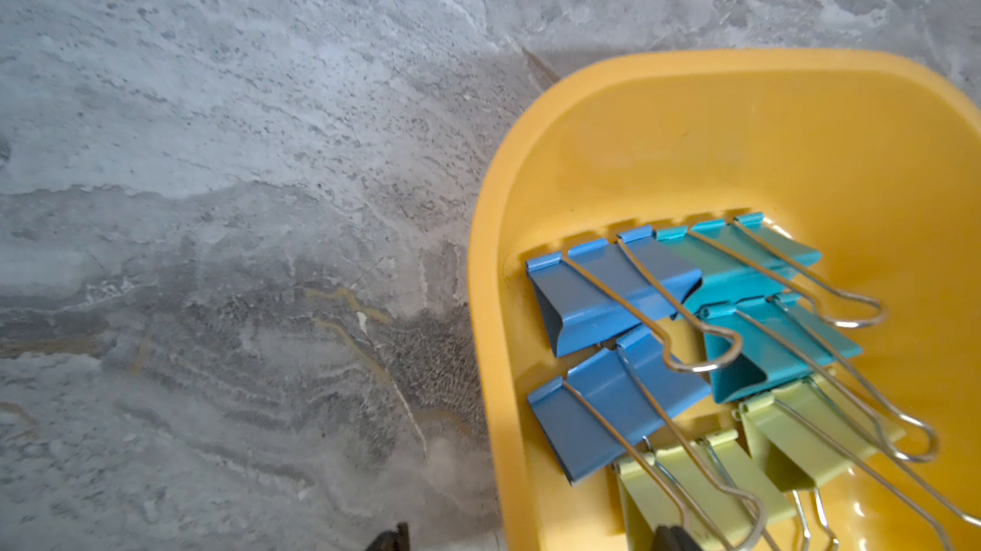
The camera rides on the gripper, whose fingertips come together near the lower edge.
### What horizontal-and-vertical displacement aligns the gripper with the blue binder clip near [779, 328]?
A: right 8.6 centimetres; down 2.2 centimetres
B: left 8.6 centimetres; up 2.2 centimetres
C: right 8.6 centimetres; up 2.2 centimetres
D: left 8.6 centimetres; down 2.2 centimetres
C

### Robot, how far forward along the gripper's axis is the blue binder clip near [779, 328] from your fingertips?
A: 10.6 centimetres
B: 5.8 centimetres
B

